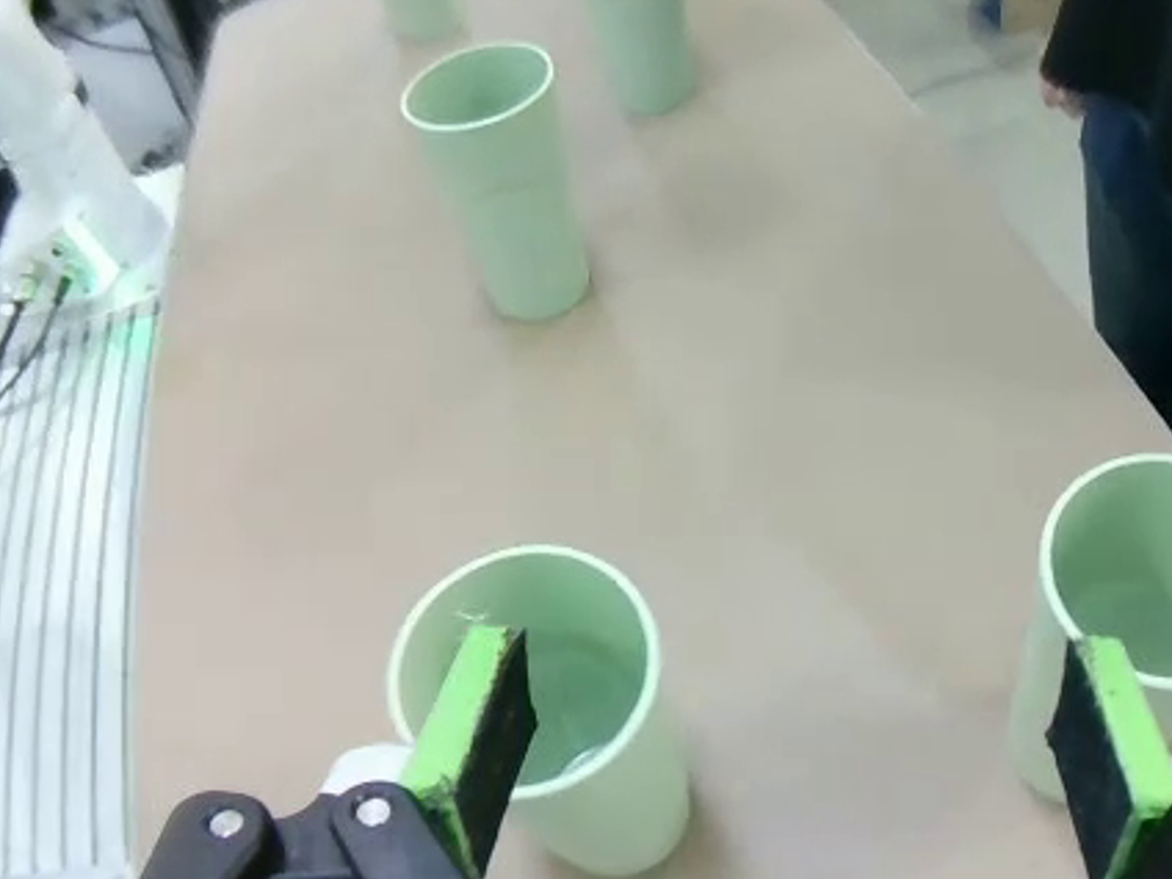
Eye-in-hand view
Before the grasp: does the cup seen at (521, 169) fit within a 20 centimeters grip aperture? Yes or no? yes
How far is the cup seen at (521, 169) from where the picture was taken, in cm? Close to 53.8 centimeters.
